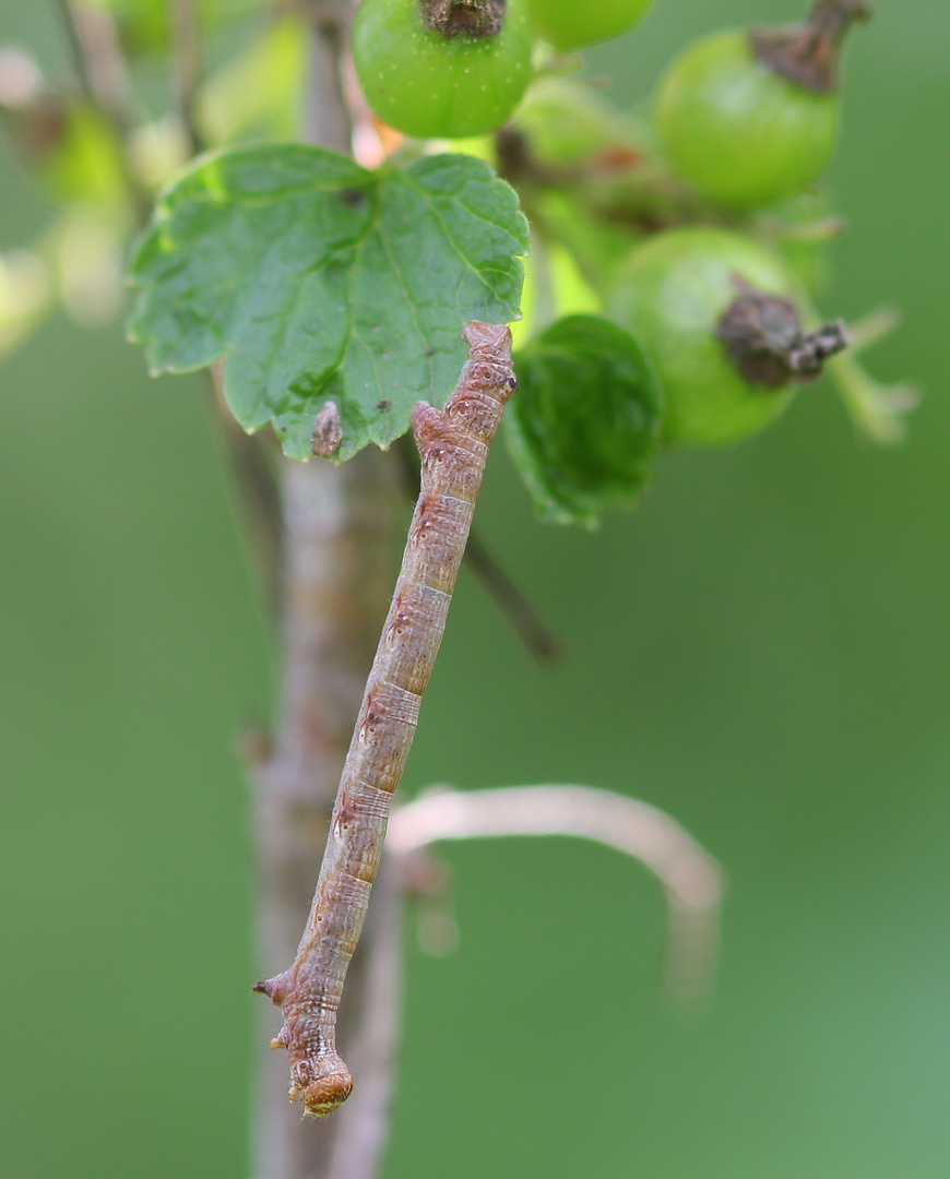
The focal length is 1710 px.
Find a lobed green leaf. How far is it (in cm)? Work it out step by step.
Position in the image: (328, 283)
Opposite edges: (137, 300), (522, 265)
Size in pixels = sqrt((522 - 137)^2 + (300 - 265)^2) = 387 px
Real size ≈ 1.7 cm
Distance from the camera = focal length * real size / size in pixels = 1710 * 1.7 / 387 = 7.5 cm
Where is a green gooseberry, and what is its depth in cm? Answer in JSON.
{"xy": [716, 332], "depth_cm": 7.7}
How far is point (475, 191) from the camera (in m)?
0.072
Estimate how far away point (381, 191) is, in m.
0.076
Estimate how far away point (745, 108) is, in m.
0.077
